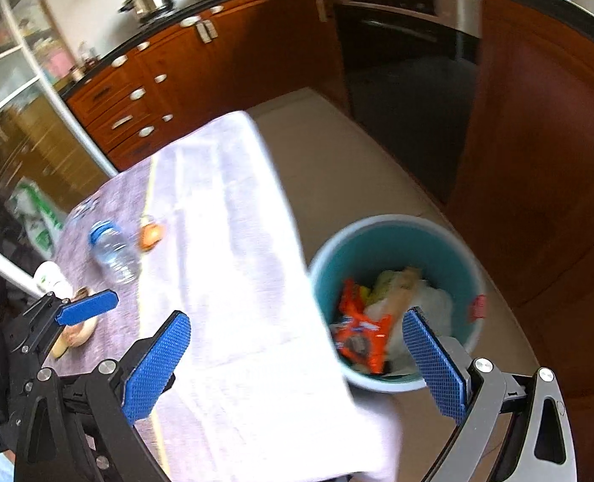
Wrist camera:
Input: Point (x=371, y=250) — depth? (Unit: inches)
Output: 15.8 in
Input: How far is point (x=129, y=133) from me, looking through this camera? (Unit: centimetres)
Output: 114.6 cm
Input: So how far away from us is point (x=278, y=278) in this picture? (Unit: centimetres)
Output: 27.9 cm
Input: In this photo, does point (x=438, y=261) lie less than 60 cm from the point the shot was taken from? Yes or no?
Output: yes
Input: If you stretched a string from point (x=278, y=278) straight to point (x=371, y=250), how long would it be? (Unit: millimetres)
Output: 187 mm
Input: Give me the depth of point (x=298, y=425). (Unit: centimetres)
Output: 19.4 cm
